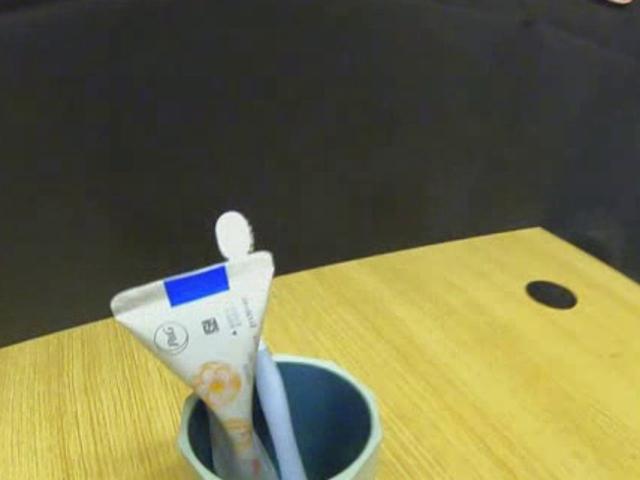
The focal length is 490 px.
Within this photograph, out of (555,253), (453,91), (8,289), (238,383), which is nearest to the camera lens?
(238,383)

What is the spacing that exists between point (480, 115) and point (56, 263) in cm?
42.6

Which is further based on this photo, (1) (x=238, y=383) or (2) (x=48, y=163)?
(2) (x=48, y=163)

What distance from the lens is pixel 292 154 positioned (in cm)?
41.3

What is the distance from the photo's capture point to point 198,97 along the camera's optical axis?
1.164 feet

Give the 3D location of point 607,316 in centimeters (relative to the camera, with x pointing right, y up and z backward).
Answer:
(29.9, -7.0, -42.9)

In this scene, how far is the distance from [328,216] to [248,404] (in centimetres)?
33.1

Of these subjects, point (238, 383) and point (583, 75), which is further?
point (583, 75)

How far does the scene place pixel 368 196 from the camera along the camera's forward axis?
0.469 m

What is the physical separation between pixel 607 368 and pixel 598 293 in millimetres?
147

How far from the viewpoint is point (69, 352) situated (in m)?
0.378

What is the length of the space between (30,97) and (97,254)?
0.168 meters

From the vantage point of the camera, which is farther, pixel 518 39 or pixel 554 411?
pixel 518 39

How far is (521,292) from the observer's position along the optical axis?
0.470m

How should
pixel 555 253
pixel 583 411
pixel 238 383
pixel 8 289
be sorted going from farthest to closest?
1. pixel 555 253
2. pixel 8 289
3. pixel 583 411
4. pixel 238 383

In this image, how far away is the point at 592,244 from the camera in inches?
22.10

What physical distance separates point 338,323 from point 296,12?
30.2cm

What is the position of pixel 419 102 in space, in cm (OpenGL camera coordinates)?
(9.1, 15.1, -42.8)

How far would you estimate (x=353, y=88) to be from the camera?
40.0 cm

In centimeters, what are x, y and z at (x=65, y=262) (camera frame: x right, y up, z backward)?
(-21.9, -1.1, -37.6)

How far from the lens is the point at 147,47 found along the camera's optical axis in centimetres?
31.7

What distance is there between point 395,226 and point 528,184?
18.3cm

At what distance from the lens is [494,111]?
459 mm
